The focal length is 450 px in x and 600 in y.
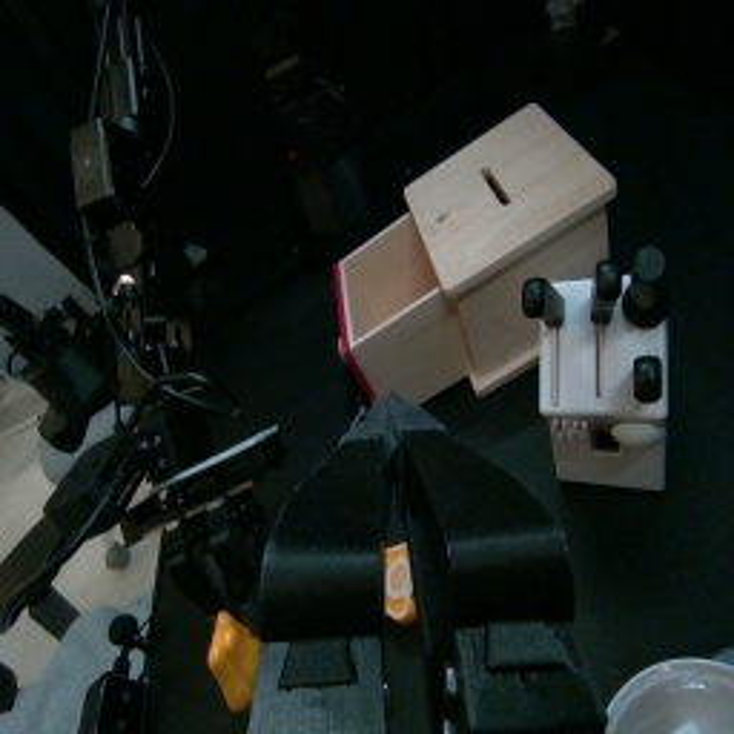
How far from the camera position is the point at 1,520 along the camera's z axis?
50.35 inches

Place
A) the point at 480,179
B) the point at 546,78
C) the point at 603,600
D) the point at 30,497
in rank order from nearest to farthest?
1. the point at 603,600
2. the point at 480,179
3. the point at 546,78
4. the point at 30,497

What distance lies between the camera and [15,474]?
1383mm

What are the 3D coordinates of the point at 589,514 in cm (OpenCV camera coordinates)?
(17.2, 8.8, 35.0)

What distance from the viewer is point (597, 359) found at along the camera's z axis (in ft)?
0.947

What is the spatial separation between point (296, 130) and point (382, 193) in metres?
0.140

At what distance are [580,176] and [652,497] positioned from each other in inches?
7.96

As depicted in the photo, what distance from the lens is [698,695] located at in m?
0.259

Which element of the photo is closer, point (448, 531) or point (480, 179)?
point (448, 531)

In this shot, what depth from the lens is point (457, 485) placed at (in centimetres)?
9.4

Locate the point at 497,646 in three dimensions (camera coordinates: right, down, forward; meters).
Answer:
(0.020, 0.034, 0.072)

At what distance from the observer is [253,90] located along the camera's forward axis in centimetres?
71.0

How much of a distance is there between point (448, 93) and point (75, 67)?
0.567 metres

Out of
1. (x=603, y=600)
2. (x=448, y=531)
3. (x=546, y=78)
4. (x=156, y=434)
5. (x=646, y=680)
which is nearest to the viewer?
(x=448, y=531)

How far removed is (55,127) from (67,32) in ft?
0.361

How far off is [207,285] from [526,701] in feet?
2.509

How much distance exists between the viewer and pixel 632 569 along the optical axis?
31.9 cm

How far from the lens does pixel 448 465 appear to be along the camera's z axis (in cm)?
10.1

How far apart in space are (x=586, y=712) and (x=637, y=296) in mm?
233

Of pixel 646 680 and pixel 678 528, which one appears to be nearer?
pixel 646 680

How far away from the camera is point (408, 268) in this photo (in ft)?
1.654

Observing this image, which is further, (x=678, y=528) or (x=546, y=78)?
(x=546, y=78)

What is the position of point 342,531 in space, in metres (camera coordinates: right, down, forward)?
(-0.005, 0.022, 0.080)
